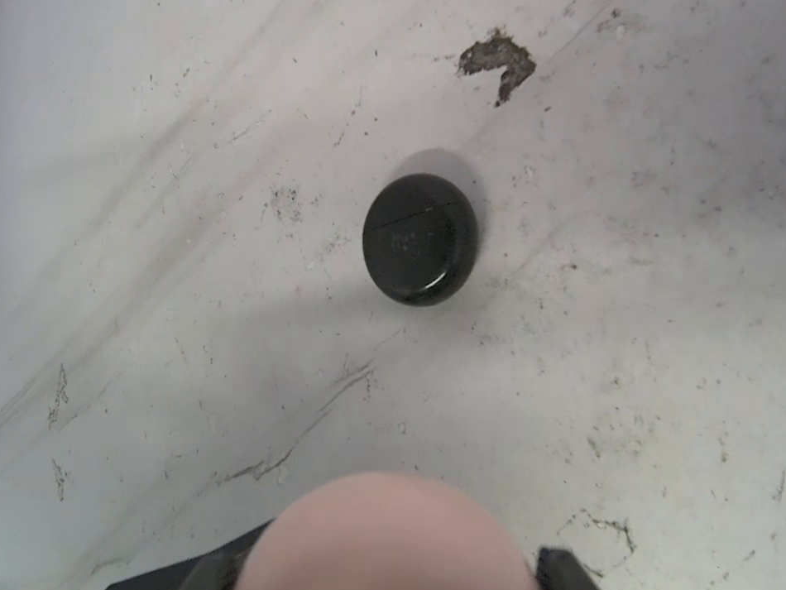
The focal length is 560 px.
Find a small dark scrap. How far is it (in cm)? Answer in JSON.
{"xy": [493, 55], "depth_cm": 22.1}
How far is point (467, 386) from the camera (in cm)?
22.3
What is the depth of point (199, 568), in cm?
8.8
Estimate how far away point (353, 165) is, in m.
0.259
